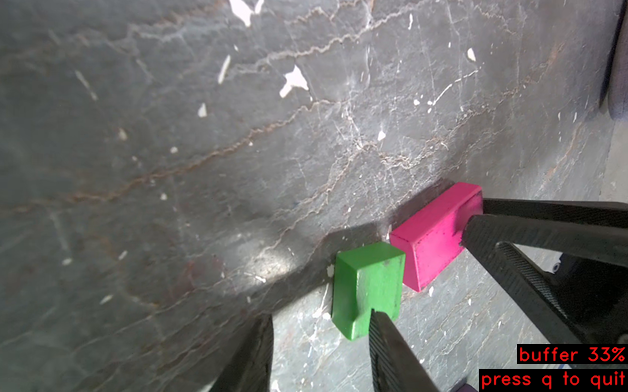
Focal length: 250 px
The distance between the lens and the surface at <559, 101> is 8.4 inches.
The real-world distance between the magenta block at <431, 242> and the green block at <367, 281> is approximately 1.6 inches.
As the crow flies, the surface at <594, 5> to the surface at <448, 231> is 10.8 inches.
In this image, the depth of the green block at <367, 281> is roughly 3.9 inches.
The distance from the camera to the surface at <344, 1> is 3.5 inches.
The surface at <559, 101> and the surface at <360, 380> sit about 10.5 inches from each other.
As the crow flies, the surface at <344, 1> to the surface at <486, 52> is 4.1 inches.
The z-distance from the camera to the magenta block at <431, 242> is 4.7 inches.
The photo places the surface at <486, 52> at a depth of 5.5 inches.
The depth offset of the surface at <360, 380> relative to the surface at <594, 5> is -3.2 inches.
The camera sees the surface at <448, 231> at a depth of 5.0 inches.
